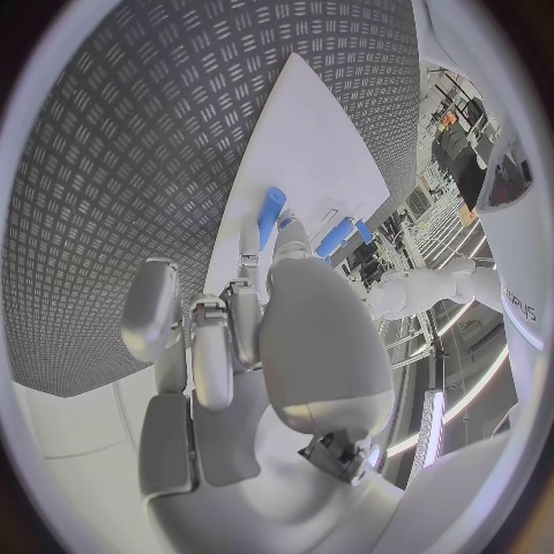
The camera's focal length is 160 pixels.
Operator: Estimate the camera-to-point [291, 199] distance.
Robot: It's roughly 13.1 cm from the lens.
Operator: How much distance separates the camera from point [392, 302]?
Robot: That's 35.6 cm.
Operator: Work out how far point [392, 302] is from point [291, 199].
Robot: Estimated: 40.9 cm.
